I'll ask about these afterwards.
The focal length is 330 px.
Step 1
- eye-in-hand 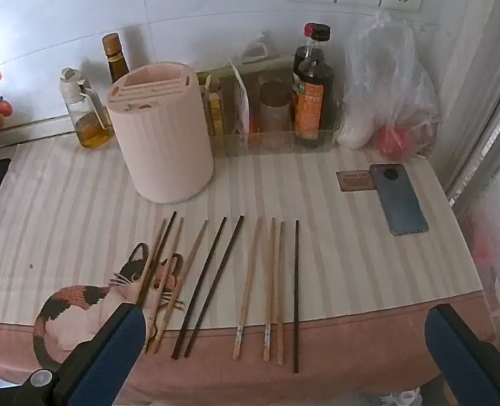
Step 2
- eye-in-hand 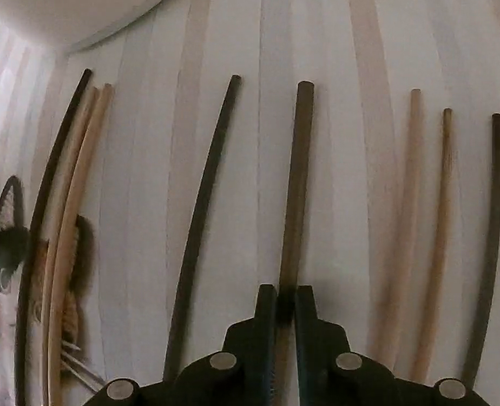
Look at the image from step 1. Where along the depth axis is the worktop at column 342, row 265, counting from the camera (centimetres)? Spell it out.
Fifty-one centimetres.
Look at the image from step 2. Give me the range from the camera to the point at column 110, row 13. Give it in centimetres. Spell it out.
Fourteen centimetres.
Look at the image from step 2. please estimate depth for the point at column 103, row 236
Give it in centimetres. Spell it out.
Fifteen centimetres.
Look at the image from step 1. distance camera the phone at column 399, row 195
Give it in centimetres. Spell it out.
Fifty-eight centimetres.
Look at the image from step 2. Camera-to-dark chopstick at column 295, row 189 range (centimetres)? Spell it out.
Thirteen centimetres.
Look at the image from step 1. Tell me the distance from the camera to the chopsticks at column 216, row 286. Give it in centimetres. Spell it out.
Fifty centimetres.
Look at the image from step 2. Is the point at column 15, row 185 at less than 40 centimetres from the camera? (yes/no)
Yes.
